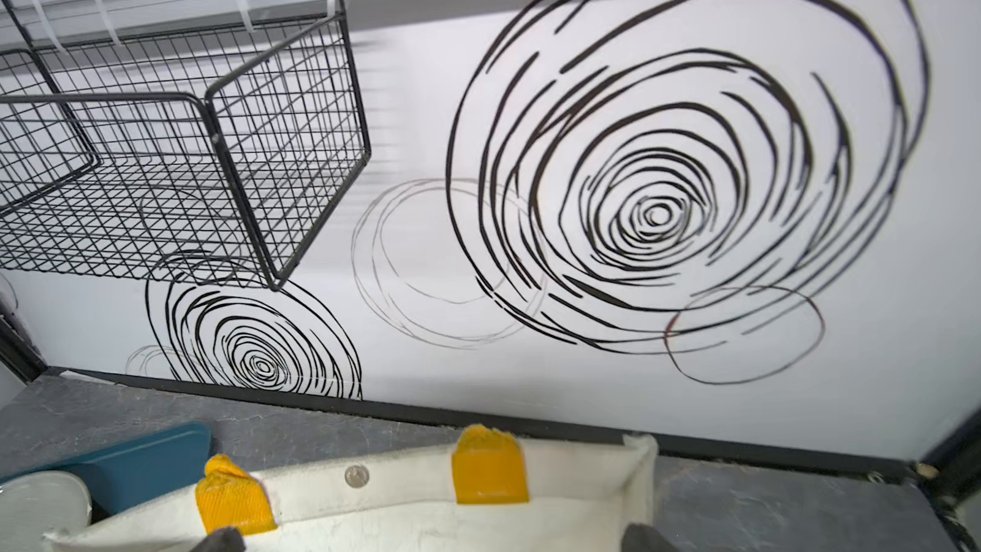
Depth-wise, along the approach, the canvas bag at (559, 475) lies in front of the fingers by 9.1 cm.
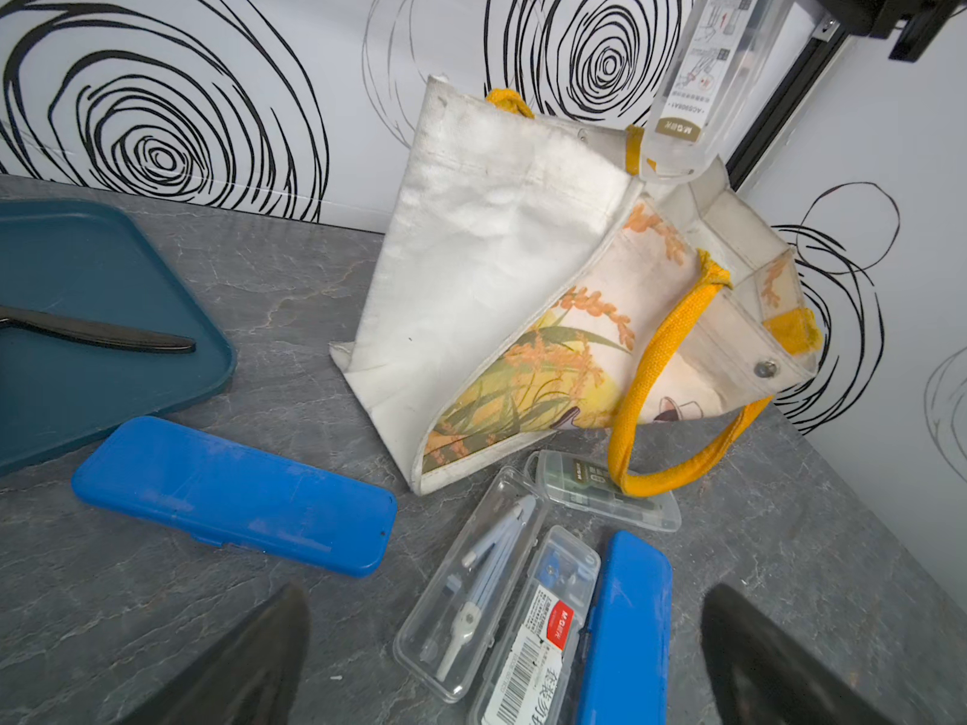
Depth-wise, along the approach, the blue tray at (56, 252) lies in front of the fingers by 24.0 cm.
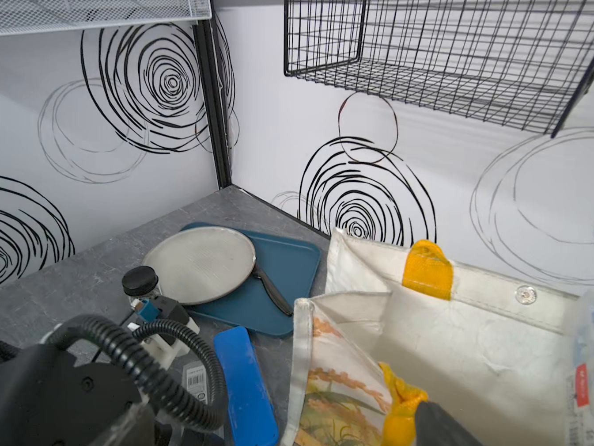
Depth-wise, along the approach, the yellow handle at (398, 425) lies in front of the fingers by 4.6 cm.
